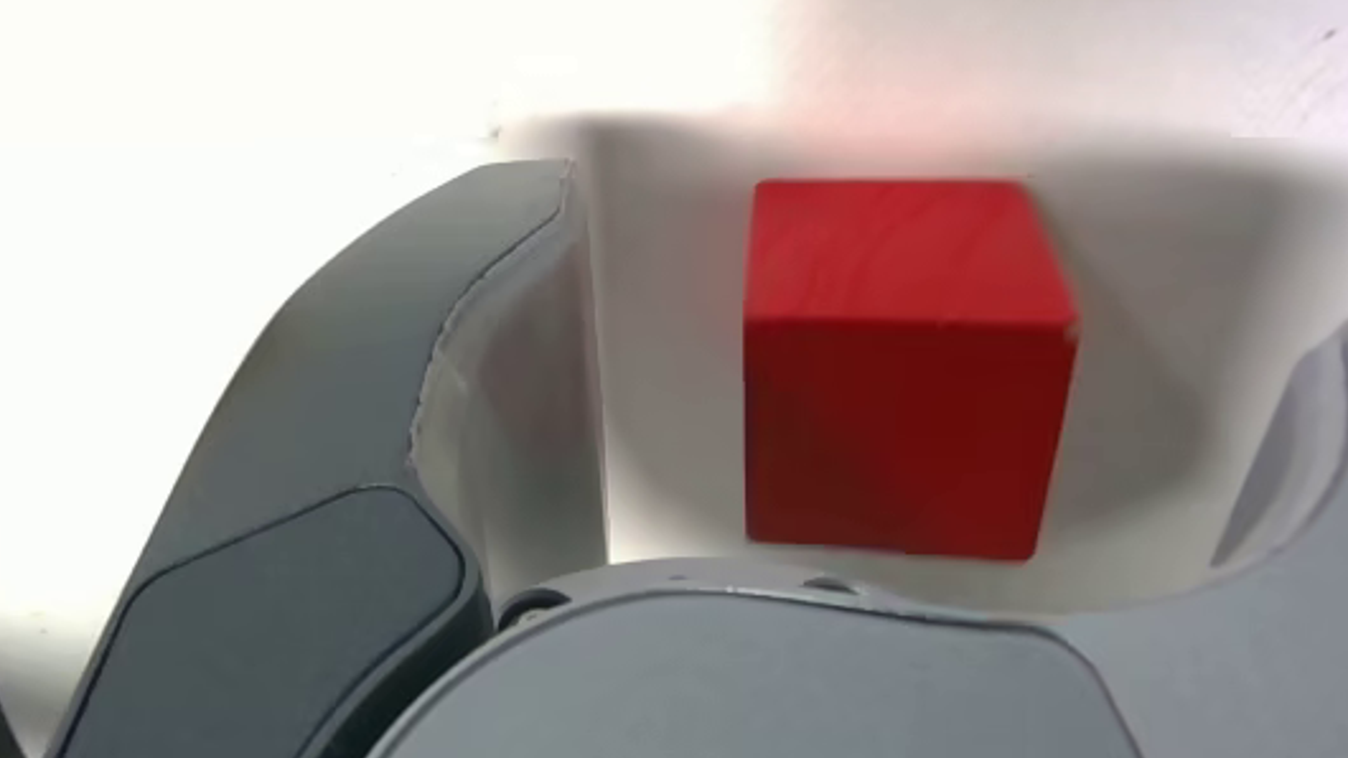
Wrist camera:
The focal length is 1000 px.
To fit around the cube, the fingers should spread 0.04 m.
